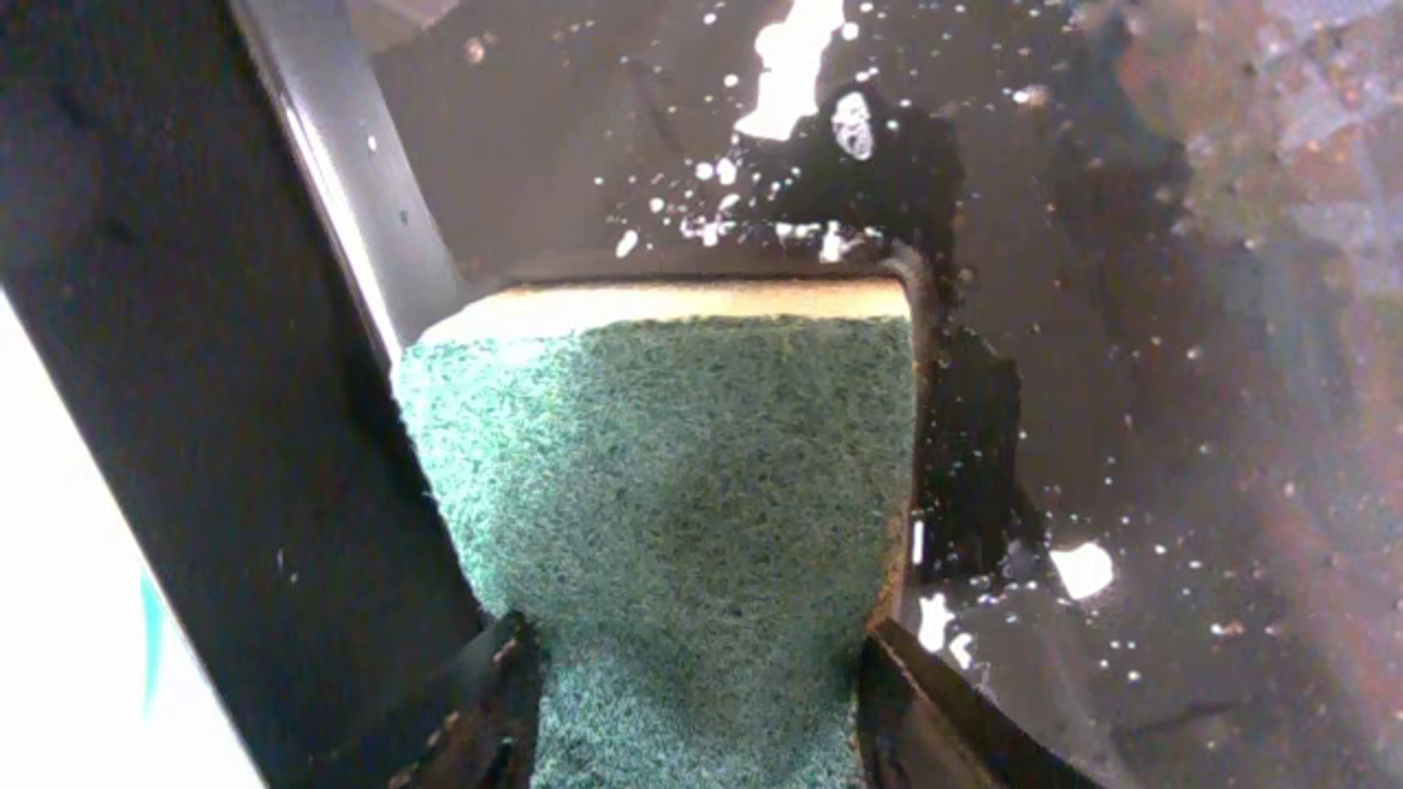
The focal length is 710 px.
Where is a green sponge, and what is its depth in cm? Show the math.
Location: (667, 505)
Edges: (450, 533), (906, 533)
Span in the image = 906 − 450 = 456 px
Real span ≈ 5.4 cm
Distance from the camera = focal length × real span ÷ span in the image = 710 × 5.4 ÷ 456 = 8.4 cm
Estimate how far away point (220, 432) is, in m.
0.083
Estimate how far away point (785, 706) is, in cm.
8.9
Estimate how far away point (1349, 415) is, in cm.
8.8
